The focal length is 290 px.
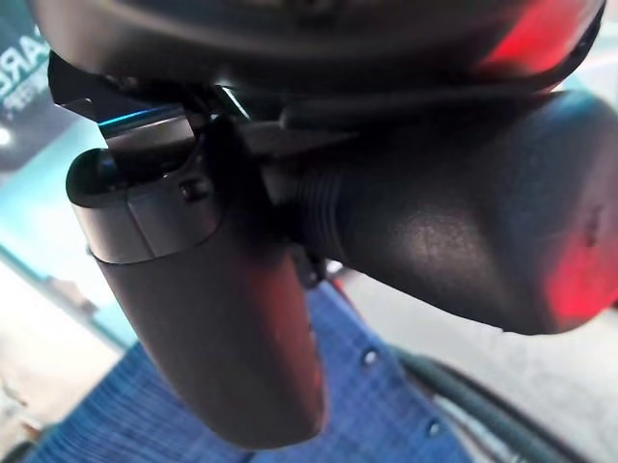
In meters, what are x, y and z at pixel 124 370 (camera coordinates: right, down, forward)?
(-0.161, 0.114, 0.256)

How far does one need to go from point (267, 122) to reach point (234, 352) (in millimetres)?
53

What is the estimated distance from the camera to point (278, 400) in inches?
2.76

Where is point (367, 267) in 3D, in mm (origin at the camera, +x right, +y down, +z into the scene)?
(12, 5, 59)

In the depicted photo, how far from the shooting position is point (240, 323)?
61mm

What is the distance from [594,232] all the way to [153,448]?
34.3 cm

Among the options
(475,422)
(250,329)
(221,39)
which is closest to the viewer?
(221,39)

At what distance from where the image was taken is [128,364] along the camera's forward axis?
10.13 inches

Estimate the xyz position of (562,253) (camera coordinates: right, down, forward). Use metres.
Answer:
(0.039, 0.002, 0.045)

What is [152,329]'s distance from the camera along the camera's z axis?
0.060m

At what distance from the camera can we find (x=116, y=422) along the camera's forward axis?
0.830 feet

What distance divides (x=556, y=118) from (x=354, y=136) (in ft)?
0.108

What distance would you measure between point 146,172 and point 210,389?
0.160ft

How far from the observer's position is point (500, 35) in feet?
0.132

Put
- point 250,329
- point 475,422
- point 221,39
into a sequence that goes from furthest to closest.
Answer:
point 475,422 → point 250,329 → point 221,39

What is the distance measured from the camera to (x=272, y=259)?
0.066 m

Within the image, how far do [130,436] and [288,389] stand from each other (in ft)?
0.910

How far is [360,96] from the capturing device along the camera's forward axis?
51mm

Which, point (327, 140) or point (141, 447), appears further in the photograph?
point (141, 447)

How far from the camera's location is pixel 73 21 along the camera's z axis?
4.1 cm

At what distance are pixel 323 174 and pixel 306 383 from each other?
0.052 meters

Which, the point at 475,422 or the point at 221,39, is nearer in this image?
the point at 221,39

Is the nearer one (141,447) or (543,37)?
(543,37)
